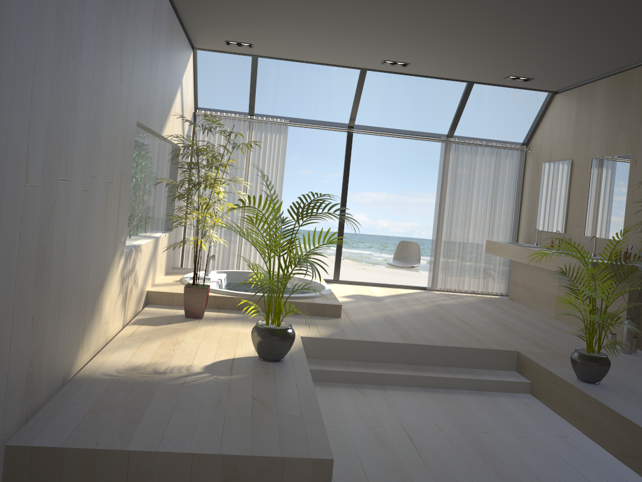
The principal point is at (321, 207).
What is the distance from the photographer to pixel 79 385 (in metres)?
2.96

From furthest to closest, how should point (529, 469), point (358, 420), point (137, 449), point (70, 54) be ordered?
point (358, 420)
point (529, 469)
point (70, 54)
point (137, 449)

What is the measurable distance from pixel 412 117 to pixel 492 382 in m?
14.1

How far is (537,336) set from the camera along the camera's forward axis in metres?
5.33

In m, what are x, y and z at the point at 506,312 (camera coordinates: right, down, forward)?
(2.17, 1.22, 6.49)

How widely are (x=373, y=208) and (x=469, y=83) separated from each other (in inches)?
431

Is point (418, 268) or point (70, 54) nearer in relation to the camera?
point (70, 54)

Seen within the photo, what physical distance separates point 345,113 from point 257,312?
14642mm

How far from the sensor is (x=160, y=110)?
4962mm

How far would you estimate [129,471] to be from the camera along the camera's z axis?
2.30m

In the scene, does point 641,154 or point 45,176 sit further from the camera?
point 641,154

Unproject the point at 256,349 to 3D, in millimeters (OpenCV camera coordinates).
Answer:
(-434, 950, 3710)

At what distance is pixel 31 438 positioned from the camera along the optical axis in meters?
2.32

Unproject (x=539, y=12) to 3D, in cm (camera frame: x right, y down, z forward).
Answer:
(174, -155, 442)

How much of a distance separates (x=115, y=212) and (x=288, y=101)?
1425 cm

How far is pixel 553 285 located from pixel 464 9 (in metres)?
3.53

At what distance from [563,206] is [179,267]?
4667mm

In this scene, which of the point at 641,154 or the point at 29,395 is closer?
the point at 29,395

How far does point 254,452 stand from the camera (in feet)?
7.81

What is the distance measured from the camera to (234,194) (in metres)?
7.21

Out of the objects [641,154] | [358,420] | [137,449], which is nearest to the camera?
[137,449]

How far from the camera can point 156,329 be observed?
167 inches

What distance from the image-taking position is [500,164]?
757 cm
